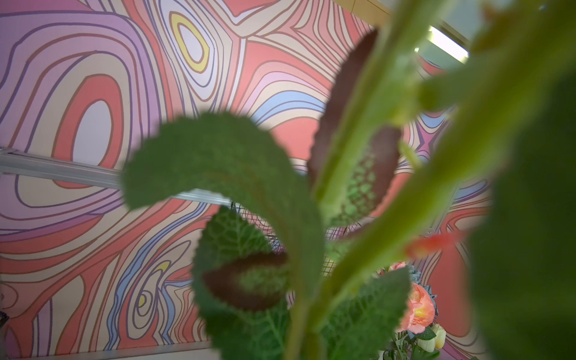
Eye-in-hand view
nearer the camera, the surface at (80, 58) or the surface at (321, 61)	The surface at (80, 58).
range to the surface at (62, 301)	47.2 centimetres.
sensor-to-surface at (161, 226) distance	50.0 centimetres.
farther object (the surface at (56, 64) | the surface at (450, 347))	The surface at (450, 347).
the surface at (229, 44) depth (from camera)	43.8 centimetres.
